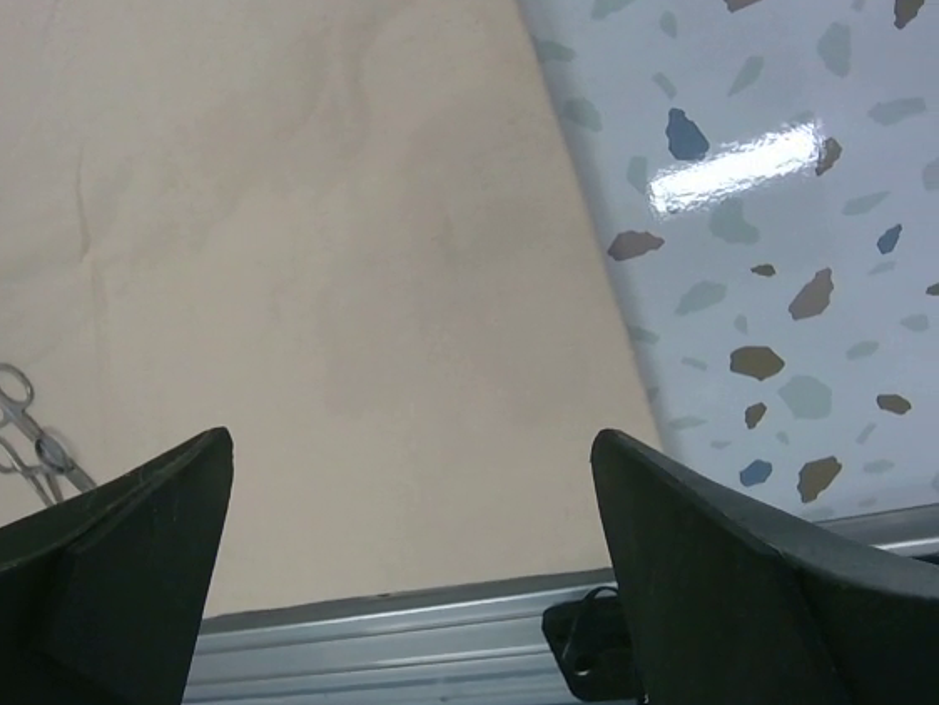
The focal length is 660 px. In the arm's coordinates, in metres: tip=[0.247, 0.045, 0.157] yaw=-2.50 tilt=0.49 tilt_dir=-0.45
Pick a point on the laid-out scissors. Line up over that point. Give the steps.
Laid-out scissors: at (57, 463)
Where the gripper would land: (497, 263)
Gap right in the image ~ -0.260 m
Gap up in the image ~ -0.144 m
Image right, in the arm's axes = (cos(yaw), sin(yaw)) = (cos(-2.50), sin(-2.50)) = (-0.801, -0.598)
Image up, in the arm's axes = (-sin(yaw), cos(yaw)) = (0.598, -0.801)
Move = gap right * image right + gap up * image up = -0.260 * (-0.801, -0.598) + (-0.144) * (0.598, -0.801) = (0.122, 0.271) m
Target = tip + move = (0.247, 0.045) + (0.122, 0.271) = (0.369, 0.316) m
Length of the move = sqrt(0.122**2 + 0.271**2) = 0.297 m
Lined up to begin with (within 0.02 m)? 0.297 >= 0.02, so no
